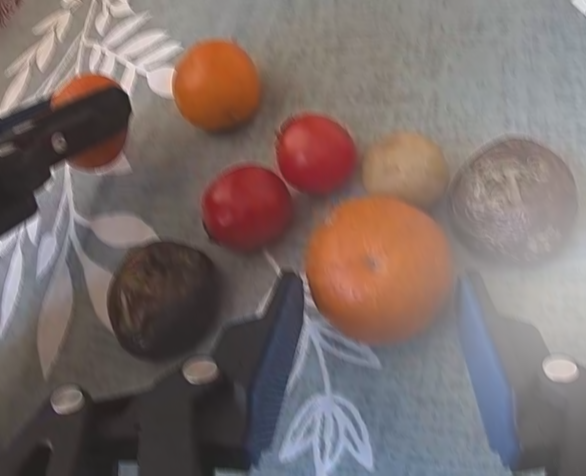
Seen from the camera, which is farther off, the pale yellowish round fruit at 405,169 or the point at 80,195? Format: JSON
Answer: {"estimate": "point at 80,195"}
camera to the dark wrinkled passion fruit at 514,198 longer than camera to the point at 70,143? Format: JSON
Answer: {"estimate": false}
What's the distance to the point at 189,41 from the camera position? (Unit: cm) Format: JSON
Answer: {"estimate_cm": 23.4}
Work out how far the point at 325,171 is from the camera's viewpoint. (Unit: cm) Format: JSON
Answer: {"estimate_cm": 14.6}
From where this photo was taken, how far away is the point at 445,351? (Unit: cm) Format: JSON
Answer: {"estimate_cm": 12.0}
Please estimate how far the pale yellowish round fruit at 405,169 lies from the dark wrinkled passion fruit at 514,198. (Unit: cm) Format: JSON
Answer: {"estimate_cm": 3.2}
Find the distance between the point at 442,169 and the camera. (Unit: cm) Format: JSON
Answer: {"estimate_cm": 12.6}
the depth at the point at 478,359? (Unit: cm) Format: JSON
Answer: {"estimate_cm": 9.1}
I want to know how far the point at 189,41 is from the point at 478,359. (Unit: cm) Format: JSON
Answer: {"estimate_cm": 22.0}
